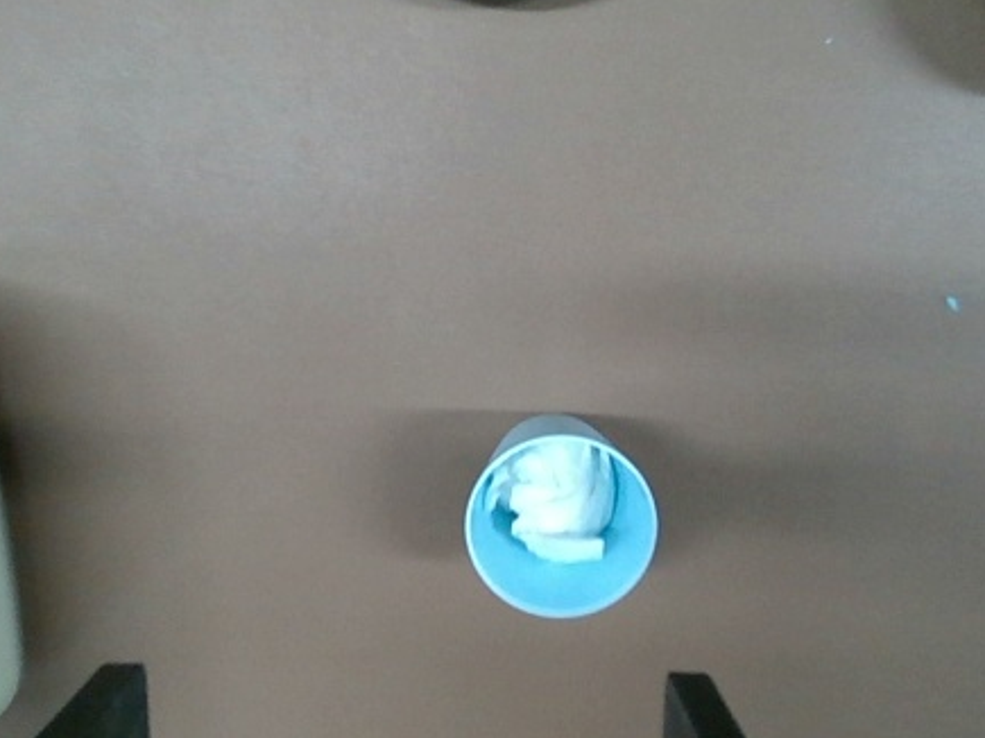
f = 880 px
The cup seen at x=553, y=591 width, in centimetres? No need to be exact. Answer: 8
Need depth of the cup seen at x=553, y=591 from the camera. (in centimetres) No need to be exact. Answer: 38
